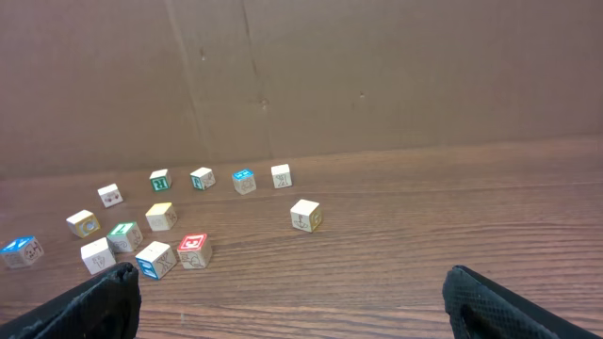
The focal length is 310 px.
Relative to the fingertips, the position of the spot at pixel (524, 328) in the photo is lower.
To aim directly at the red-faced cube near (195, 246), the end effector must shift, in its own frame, down.
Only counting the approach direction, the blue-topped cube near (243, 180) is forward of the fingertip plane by 393 mm.
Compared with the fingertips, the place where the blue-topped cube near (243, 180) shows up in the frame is higher.
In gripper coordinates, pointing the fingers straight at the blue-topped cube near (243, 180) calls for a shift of 97 mm left and 164 mm down.
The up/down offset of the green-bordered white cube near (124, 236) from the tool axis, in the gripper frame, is 188 mm down.
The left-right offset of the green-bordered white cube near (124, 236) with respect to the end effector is 241 mm left.
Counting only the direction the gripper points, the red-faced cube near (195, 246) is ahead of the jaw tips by 224 mm.
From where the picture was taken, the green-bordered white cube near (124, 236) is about 418 mm away.
